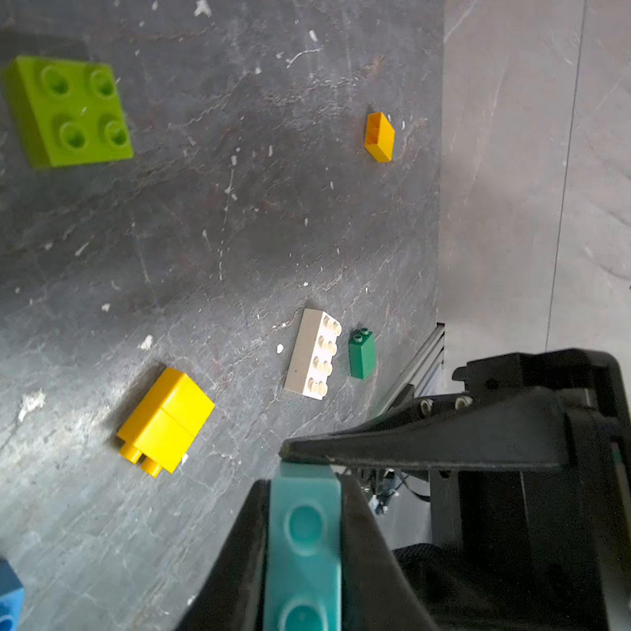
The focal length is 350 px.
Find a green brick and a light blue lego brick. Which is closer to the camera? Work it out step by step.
Green brick: pixel (63, 101), depth ≈ 12.4 cm
Light blue lego brick: pixel (305, 491), depth ≈ 7.0 cm
Compare the depths: 7.0 < 12.4
Closer: light blue lego brick
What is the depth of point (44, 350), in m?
0.142
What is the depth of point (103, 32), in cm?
14.9
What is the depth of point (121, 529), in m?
0.178
